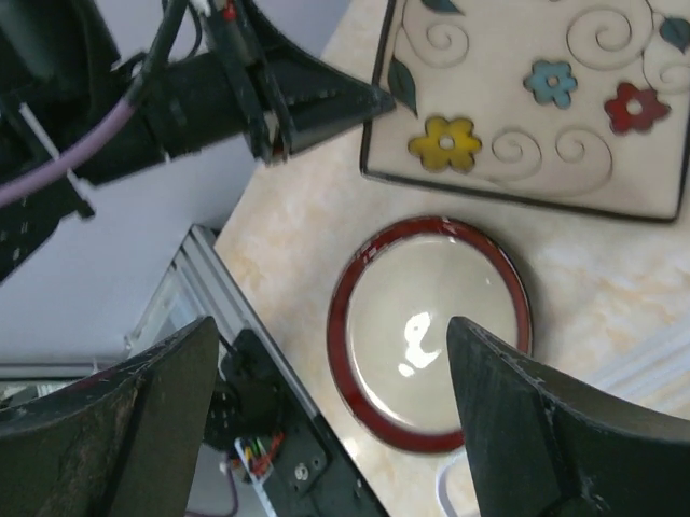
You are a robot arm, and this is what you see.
So how far away from us is the spot at pixel x=450, y=465 in this picture, in centimetres?
37.6 centimeters
So how far away from us is the spot at pixel x=64, y=133 in this picture, in centimetres?
26.1 centimeters
So how far away from us is the spot at pixel x=22, y=283 in this picture, in centimetres?
60.6 centimeters
So how far away from us is the spot at pixel x=519, y=469 in this picture, in centimetres?
9.0 centimeters
So how far away from us is the spot at pixel x=246, y=363 in this picture, in centimetres?
55.3 centimeters
